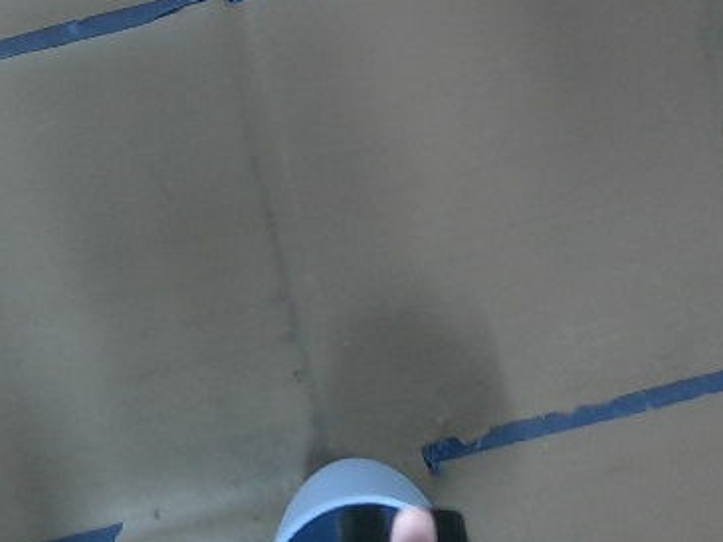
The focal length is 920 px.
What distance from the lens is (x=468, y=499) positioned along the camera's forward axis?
44.8 centimetres

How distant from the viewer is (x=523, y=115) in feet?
1.44

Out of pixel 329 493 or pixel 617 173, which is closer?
pixel 329 493

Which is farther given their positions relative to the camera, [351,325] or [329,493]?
[351,325]

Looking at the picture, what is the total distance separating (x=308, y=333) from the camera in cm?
44.1

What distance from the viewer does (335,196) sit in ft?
1.44

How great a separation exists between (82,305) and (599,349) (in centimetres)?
24.9

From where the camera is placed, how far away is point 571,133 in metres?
0.44

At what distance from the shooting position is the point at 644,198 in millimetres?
441

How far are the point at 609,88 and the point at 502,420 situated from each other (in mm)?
168

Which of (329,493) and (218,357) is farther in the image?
(218,357)

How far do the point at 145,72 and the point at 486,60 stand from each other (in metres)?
0.16

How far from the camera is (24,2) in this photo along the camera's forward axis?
428 mm

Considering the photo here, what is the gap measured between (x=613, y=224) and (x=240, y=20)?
203 mm

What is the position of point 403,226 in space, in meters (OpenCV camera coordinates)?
(0.020, -0.021, 0.439)

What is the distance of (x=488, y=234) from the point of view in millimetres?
440

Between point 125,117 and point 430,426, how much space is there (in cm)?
20.8

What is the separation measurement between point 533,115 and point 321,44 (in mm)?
107

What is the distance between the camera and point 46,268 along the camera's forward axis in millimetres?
436

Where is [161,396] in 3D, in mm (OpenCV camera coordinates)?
(-96, 60, 441)

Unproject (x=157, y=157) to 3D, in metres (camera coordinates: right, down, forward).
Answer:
(-0.098, -0.055, 0.434)
